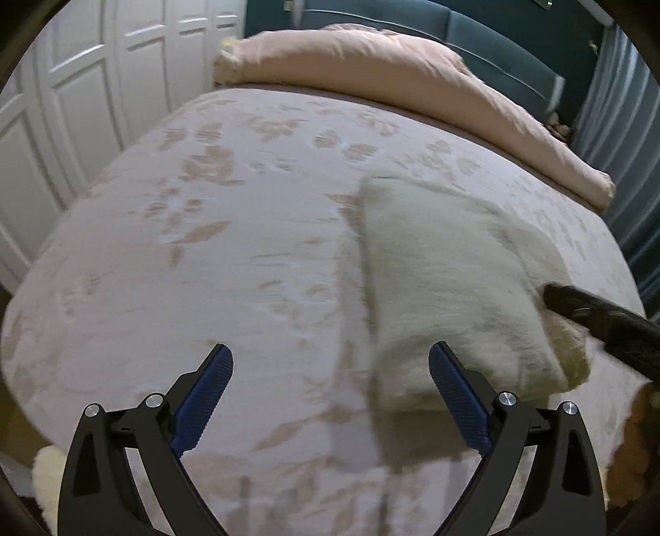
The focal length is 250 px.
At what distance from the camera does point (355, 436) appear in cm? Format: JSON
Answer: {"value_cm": 16.6}
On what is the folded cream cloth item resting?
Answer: On the bed
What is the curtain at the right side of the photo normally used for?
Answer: A curtain is normally used to block light and provide privacy.
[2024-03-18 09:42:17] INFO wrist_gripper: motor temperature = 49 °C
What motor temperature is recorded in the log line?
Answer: 49 °C
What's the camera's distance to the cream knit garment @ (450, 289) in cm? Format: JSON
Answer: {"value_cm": 17.5}
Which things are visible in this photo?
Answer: The photo shows a bed with a floral cover, a folded cream cloth item, a rolled pink bedding item, a teal headboard, white panelled doors, a grey curtain and black gripper parts with blue pads.
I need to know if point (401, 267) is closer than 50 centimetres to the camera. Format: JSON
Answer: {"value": true}
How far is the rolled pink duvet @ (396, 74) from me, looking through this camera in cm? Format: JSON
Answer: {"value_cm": 50.1}
